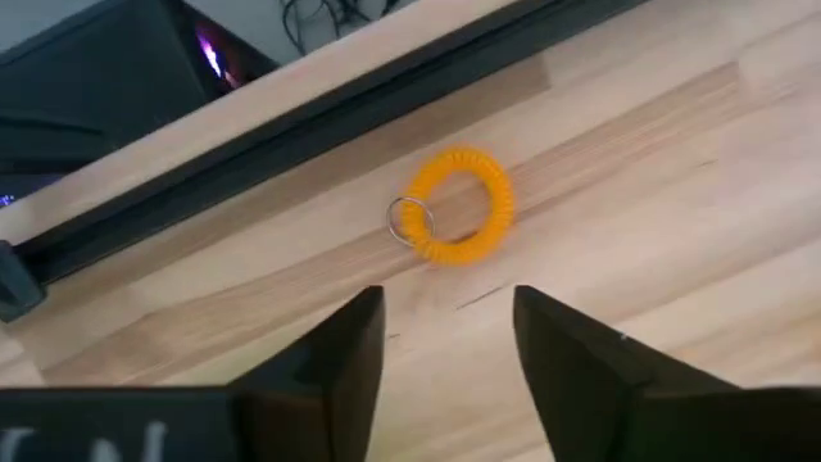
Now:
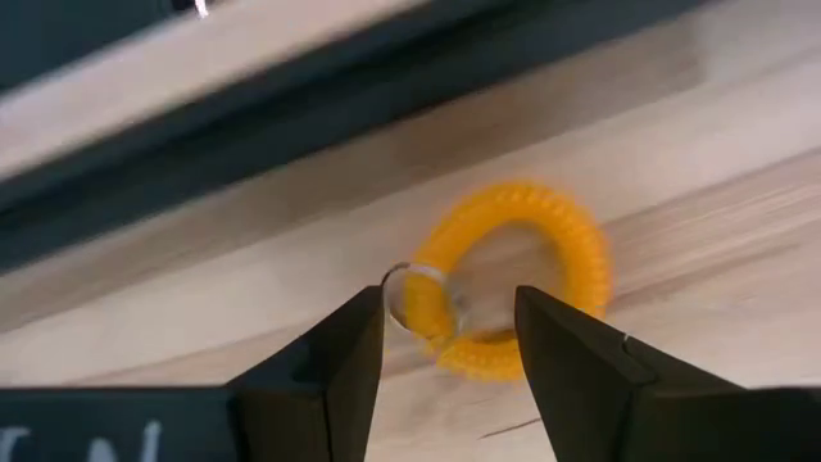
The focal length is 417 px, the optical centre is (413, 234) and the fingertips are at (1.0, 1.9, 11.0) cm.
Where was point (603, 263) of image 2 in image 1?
[510, 194]
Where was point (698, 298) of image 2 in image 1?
[570, 208]
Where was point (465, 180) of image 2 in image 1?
[432, 151]
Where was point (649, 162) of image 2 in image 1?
[530, 133]
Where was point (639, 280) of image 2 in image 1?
[533, 200]
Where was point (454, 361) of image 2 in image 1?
[433, 257]
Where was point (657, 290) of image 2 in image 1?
[545, 205]
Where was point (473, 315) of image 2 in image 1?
[442, 228]
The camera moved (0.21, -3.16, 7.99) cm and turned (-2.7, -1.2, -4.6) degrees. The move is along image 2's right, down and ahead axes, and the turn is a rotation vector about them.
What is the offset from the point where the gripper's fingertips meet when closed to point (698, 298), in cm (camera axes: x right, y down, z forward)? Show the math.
Same point in image 1: (570, 208)
Lens distortion: small
Without the rotation = (570, 208) rotated by (2.7, 1.2, 4.6) degrees = (583, 201)
Disparity in x = 583 - 698 = -115 px
Pixels from centre = 583 - 413 = 170 px
Depth = (focal length × move right - pixels from centre × move ahead) / disparity = (417 × 0.21 - 170 × 7.99) / (-115) = (87.57 - 1358.3) / (-115) = -1270.73 / (-115) = 11.0 cm
Right of the camera = (x - centre x) × depth / focal length = (698 - 413) × 11.0 / 417 = 7.5 cm
Down from the camera = (y - centre y) × depth / focal length = (298 - 234) × 11.0 / 417 = 1.7 cm
Offset = (right, down, depth) - fingertips = (7.5, 1.7, 11.0) - (1.0, 1.9, 11.0) = (6.5, -0.2, 0.0) cm
Between the fingers? no
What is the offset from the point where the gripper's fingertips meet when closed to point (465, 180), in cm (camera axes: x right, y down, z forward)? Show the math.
Same point in image 1: (432, 151)
Lens distortion: small
Without the rotation = (432, 151) rotated by (2.7, 1.2, 4.6) degrees = (448, 132)
Disparity in y = 132 - 180 = -48 px
Pixels from centre = 132 - 234 = -102 px
Depth = (focal length × move down - pixels from centre × move ahead) / disparity = (417 × (-3.16) - (-102) × 7.99) / (-48) = (-1317.72 - (-814.98)) / (-48) = -502.74 / (-48) = 10.5 cm
Right of the camera = (x - centre x) × depth / focal length = (465 - 413) × 10.5 / 417 = 1.3 cm
Down from the camera = (y - centre y) × depth / focal length = (180 - 234) × 10.5 / 417 = -1.4 cm
Offset = (right, down, depth) - fingertips = (1.3, -1.4, 10.5) - (1.0, 1.9, 11.0) = (0.3, -3.3, -0.5) cm
Between the fingers? no
